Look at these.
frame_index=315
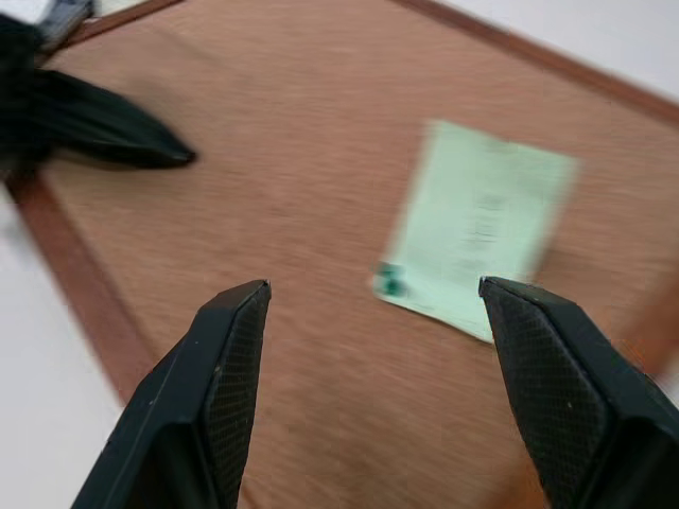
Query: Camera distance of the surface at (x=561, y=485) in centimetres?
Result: 6.9
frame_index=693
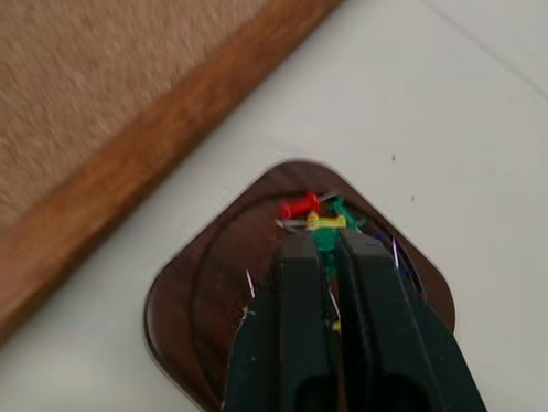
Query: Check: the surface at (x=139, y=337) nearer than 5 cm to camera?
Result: no
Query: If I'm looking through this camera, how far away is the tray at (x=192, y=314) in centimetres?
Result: 12.9
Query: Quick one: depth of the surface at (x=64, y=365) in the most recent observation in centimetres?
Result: 12.4
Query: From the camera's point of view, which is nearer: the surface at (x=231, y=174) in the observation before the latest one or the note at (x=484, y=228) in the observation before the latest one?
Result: note at (x=484, y=228) in the observation before the latest one
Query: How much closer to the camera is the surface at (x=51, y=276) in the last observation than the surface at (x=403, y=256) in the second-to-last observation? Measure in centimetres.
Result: 5.7
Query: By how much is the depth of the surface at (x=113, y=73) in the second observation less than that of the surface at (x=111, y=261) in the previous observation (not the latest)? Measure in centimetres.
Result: 3.2
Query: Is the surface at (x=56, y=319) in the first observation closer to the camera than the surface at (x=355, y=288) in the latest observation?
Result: no
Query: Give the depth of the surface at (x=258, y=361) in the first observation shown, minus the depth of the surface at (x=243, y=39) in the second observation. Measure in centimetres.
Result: -8.0
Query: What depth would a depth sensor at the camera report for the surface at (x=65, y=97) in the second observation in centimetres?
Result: 14.2
